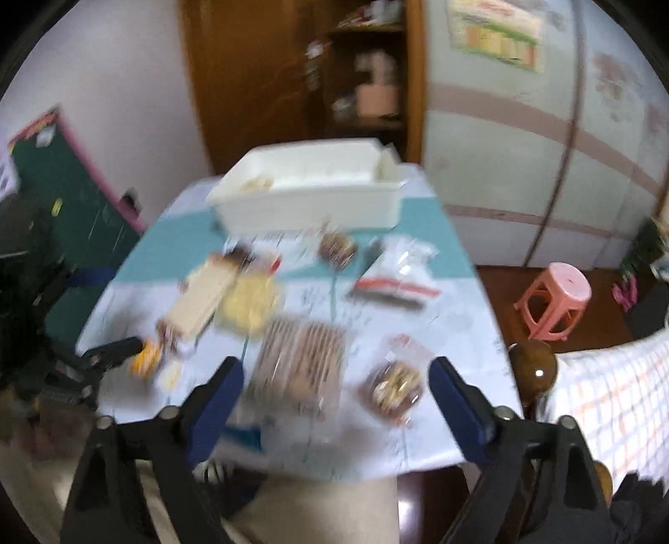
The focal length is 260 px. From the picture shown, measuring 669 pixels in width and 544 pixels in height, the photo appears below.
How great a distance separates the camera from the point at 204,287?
12.05 inches

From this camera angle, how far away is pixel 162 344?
27.4 centimetres

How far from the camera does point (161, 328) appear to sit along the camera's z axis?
276 millimetres

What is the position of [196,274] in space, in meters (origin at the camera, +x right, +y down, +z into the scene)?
(-0.203, 0.001, 0.343)

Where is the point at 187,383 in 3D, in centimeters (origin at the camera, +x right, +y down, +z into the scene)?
(-17.3, 12.7, 24.4)

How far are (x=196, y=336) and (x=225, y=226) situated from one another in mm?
193

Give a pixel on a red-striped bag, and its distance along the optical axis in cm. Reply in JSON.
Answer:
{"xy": [398, 276], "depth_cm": 26.9}

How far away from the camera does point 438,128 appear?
2.610 ft

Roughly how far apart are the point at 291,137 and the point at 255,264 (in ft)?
4.48

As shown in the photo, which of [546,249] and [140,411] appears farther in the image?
[546,249]

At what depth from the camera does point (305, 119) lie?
1.35 metres

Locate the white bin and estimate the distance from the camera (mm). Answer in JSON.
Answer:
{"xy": [310, 196], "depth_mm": 349}

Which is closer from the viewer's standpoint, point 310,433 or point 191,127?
point 310,433

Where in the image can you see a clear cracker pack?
[299,360]

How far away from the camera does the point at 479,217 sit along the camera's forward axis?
1047 mm

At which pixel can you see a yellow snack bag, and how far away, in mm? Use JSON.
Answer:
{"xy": [251, 305], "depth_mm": 280}

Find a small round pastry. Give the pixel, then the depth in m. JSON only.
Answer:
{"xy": [337, 248], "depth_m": 0.345}

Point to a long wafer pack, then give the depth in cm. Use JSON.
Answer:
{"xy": [205, 295], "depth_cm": 29.8}

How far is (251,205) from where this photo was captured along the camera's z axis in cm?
36.0

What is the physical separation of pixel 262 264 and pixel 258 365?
0.599 feet

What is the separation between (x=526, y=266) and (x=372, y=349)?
1452 millimetres

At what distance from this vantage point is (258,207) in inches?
14.29
